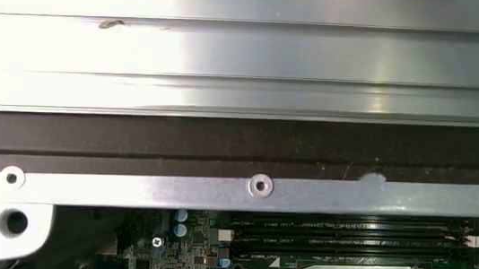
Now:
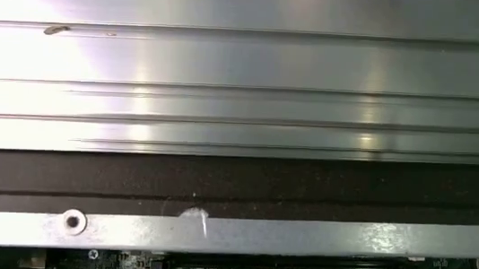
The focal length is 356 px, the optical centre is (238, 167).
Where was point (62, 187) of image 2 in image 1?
[253, 153]
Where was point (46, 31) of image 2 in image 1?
[101, 25]
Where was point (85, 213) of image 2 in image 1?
[272, 178]
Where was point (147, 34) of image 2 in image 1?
[196, 27]
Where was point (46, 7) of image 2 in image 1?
[102, 1]
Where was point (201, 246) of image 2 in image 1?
[378, 208]
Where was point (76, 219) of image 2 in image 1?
[263, 183]
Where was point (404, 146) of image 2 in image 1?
hidden
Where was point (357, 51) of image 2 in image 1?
[406, 44]
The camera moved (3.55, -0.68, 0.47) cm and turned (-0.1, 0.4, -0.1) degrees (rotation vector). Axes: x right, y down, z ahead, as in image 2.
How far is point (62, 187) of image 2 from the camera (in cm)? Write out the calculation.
Same point in image 1: (253, 153)
Lens distortion: small
With the camera's turn undone = (253, 153) rotated by (0.1, -0.4, 0.1) degrees = (251, 152)
Shift in x = 251 - 62 = 189 px
Pixels from centre = 251 - 238 = 13 px
Depth = (focal length * move right - pixels from centre * move ahead) / shift = (356 * 3.55 - 13 * 0.47) / 189 = (1263.8 - 6.11) / 189 = 1257.69 / 189 = 6.7 cm
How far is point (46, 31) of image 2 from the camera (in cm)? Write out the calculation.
Same point in image 1: (101, 25)
Lens distortion: small
With the camera's turn undone = (101, 25) rotated by (0.1, -0.4, 0.1) degrees = (98, 24)
Shift in x = 98 - 46 = 52 px
Pixels from centre = 98 - 238 = -140 px
Depth = (focal length * move right - pixels from centre * move ahead) / shift = (356 * 3.55 - (-140) * 0.47) / 52 = (1263.8 - (-65.8)) / 52 = 1329.6 / 52 = 25.6 cm
